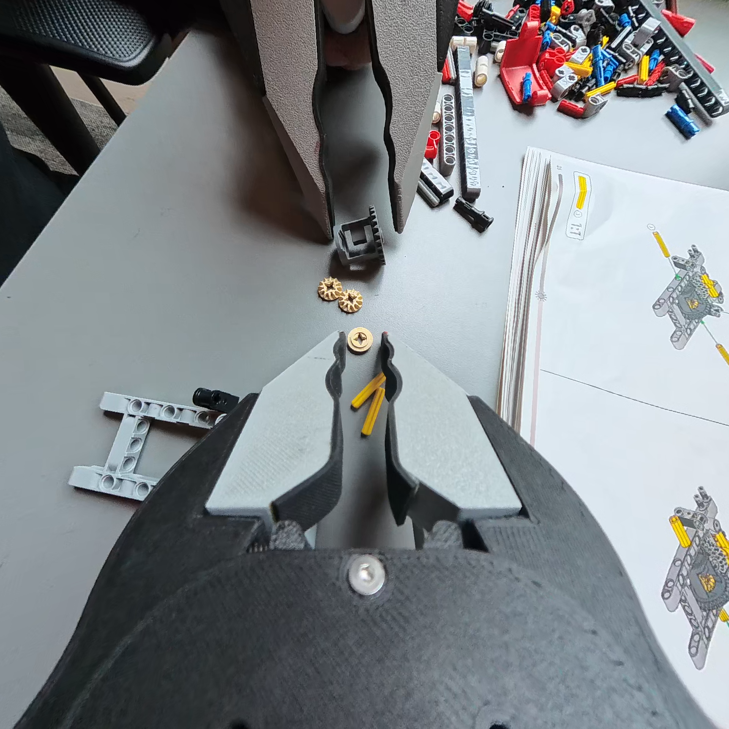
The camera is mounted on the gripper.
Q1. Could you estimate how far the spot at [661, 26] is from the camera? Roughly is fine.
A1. 206 millimeters

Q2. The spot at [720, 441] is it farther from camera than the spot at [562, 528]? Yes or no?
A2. Yes

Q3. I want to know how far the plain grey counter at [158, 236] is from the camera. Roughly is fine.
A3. 168 millimeters

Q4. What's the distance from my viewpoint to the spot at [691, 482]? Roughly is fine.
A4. 138 millimeters

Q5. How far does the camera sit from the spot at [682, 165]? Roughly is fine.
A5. 193 millimeters

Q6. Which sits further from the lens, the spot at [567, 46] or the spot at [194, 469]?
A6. The spot at [567, 46]

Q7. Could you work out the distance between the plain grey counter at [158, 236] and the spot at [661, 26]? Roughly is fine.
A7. 352 millimeters

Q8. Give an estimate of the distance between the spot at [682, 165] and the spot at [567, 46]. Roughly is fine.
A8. 111 millimeters

